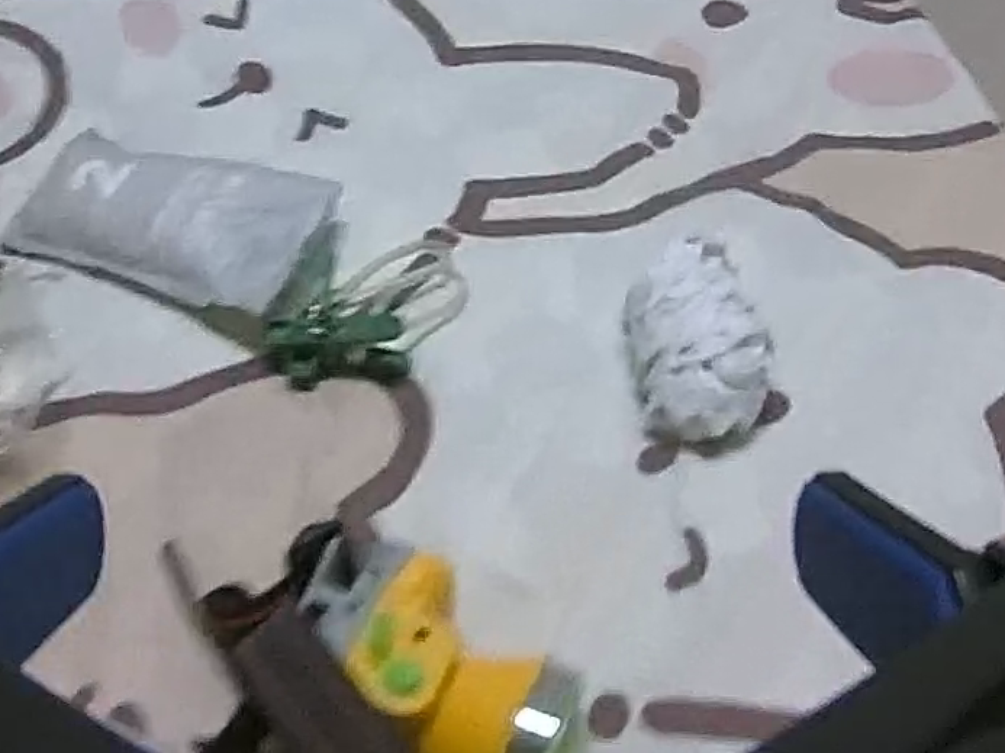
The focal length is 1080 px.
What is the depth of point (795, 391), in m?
0.373
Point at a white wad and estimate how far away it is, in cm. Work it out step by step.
Pixel: (698, 343)
Edge pixels: (629, 364), (768, 328)
Span in pixels = √((768 - 629)² + (364 - 328)²) = 144 px
True span ≈ 5.0 cm
Distance from the camera = focal length · true span / span in pixels = 1080 · 5.0 / 144 = 37.5 cm
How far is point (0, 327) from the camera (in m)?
0.400
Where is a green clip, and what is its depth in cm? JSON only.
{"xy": [335, 335], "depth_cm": 38.1}
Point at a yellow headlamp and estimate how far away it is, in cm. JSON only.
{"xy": [422, 676], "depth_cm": 25.2}
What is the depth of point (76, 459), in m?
0.357
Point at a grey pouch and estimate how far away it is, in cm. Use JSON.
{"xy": [183, 212], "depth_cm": 42.2}
